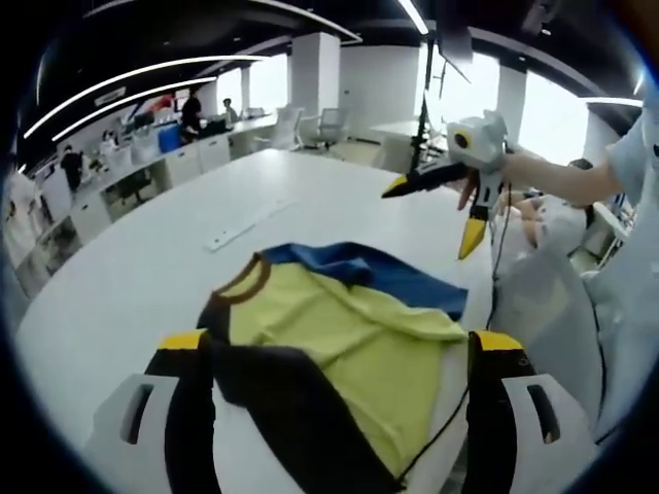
* **the surface at column 291, row 143 camera range:** 231 cm
* **nearest pick (the surface at column 234, row 404, the surface at column 384, row 273):** the surface at column 234, row 404
* **the surface at column 247, row 199 z distance from camera:** 65 cm
* **estimated depth of the surface at column 371, row 426:** 18 cm
* **the surface at column 359, row 86 distance from lens:** 397 cm
* **the surface at column 201, row 149 depth estimate:** 183 cm
